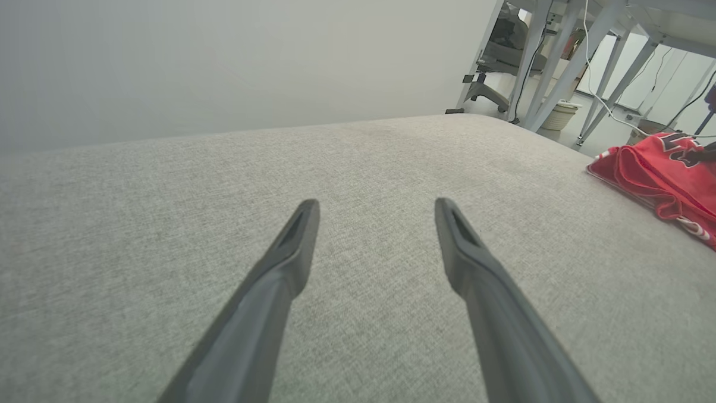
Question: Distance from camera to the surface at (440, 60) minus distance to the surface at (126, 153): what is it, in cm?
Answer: 41.5 centimeters.

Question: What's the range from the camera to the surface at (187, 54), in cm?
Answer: 34.2 centimeters.

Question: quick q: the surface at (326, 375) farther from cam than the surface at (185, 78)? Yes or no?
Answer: No.

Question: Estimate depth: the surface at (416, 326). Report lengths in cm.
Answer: 12.2 centimeters.

